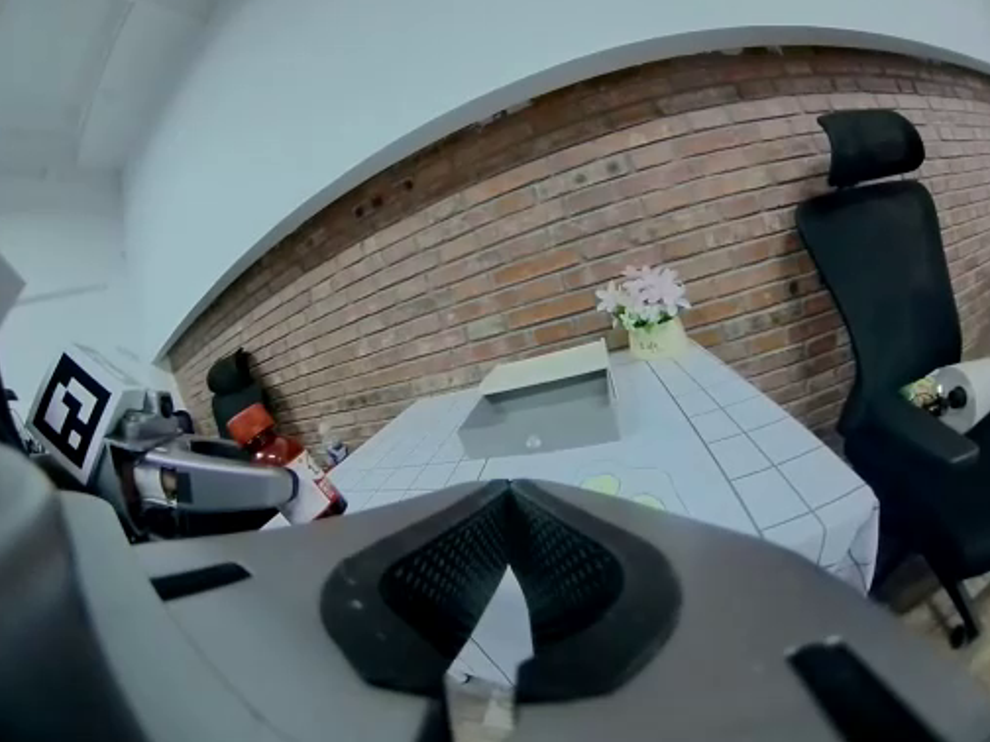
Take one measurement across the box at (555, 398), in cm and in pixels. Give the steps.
Real size ≈ 26.2 cm
Edge pixels: (470, 412), (614, 389)
Apparent size = √((614 - 470)² + (412 - 389)²) = 146 px
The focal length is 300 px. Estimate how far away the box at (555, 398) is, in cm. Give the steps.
Depth = focal length · real size / apparent size = 300 · 26.2 / 146 = 53.8 cm
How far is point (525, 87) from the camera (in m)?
0.560
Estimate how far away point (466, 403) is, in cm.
75.5
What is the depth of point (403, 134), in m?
0.617
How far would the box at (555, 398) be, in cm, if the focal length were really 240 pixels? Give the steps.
Depth = focal length · real size / apparent size = 240 · 26.2 / 146 = 43.1 cm
